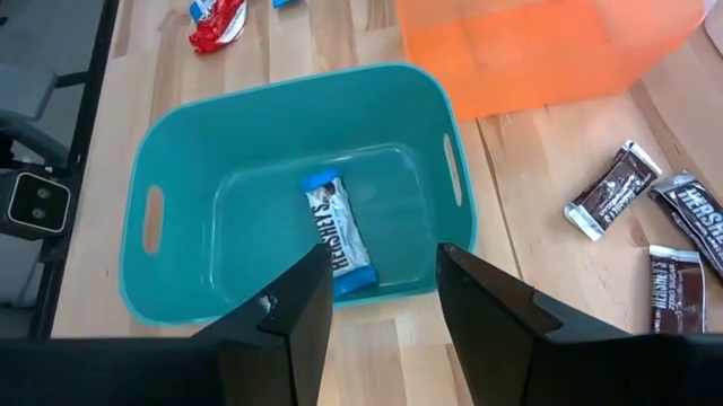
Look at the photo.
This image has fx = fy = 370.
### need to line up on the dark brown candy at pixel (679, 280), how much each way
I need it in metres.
right: 0.184 / down: 0.068

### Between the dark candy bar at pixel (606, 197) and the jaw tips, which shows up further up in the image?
The dark candy bar at pixel (606, 197).

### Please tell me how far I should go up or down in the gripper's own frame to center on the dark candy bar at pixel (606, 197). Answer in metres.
down: 0.029

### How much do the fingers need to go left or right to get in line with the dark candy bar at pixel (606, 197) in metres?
right: 0.154

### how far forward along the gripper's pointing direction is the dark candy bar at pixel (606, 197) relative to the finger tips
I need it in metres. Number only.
0.133

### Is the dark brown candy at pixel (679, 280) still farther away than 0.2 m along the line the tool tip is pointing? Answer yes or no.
No.

